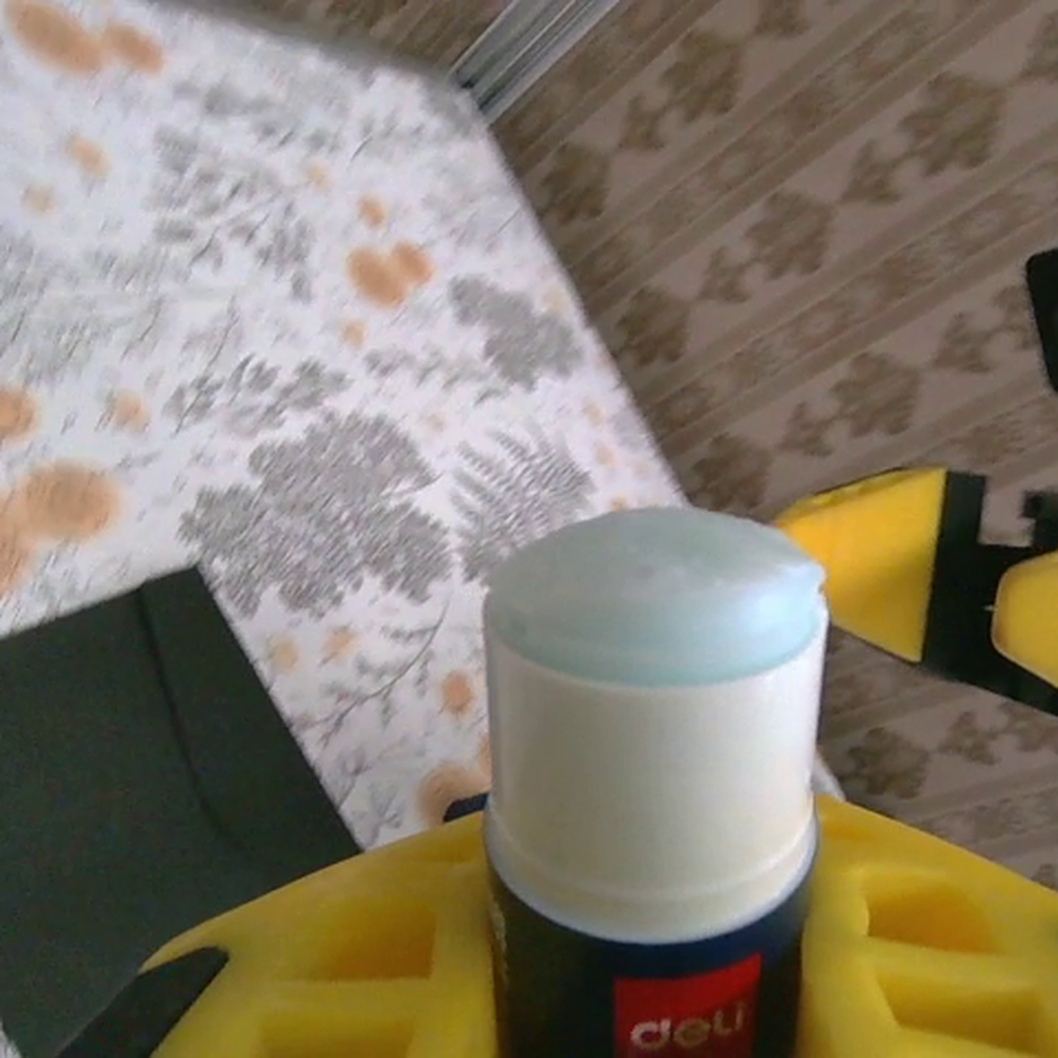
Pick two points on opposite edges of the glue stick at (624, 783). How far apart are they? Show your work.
True size ≈ 2.1 cm
Edge pixels: (494, 783), (810, 783)
Size in the image = 810 − 494 = 316 px
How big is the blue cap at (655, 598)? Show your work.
True size ≈ 2.1 cm
Edge pixels: (488, 598), (821, 598)
Size in the image = 821 − 488 = 333 px
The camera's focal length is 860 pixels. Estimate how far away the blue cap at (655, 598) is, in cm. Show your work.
Distance from the camera = focal length × true size / size in the image = 860 × 2.1 / 333 = 5.4 cm
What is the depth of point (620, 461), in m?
0.64
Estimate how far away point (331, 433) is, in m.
0.43
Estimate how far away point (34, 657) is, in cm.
28.6
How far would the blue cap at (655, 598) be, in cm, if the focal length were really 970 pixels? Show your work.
Distance from the camera = focal length × true size / size in the image = 970 × 2.1 / 333 = 6.1 cm
